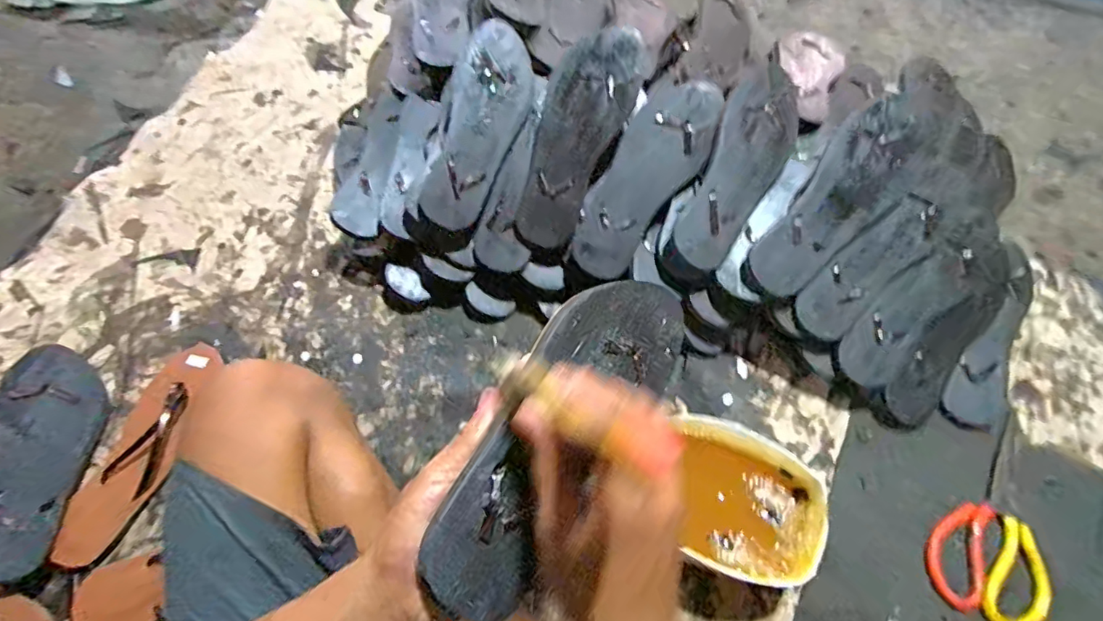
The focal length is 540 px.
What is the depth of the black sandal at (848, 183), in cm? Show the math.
Endpoints: (910, 98), (766, 295)
Actual span ≈ 27.0 cm
Span in the image = √((910 − 766)² + (295 − 98)²) = 244 px
Depth = focal length × actual span ÷ span in the image = 540 × 27.0 ÷ 244 = 59.8 cm
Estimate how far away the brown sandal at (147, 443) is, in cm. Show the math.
Endpoints: (213, 347), (64, 568)
Actual span ≈ 30.0 cm
Span in the image = √((213 − 64)² + (568 − 347)²) = 267 px
Depth = focal length × actual span ÷ span in the image = 540 × 30.0 ÷ 267 = 60.7 cm
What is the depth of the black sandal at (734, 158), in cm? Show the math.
Endpoints: (776, 47), (669, 285)
Actual span ≈ 29.8 cm
Span in the image = √((776 − 669)² + (285 − 47)²) = 261 px
Depth = focal length × actual span ÷ span in the image = 540 × 29.8 ÷ 261 = 61.7 cm
